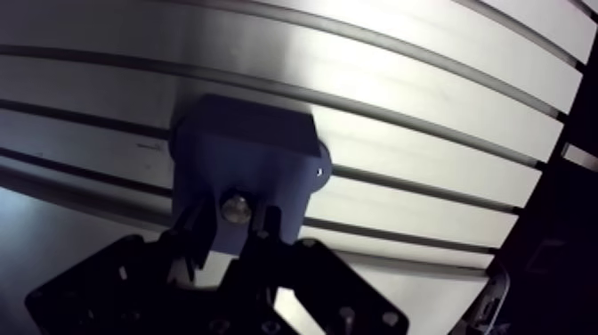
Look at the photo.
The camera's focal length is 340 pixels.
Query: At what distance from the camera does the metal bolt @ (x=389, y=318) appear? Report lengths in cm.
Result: 9
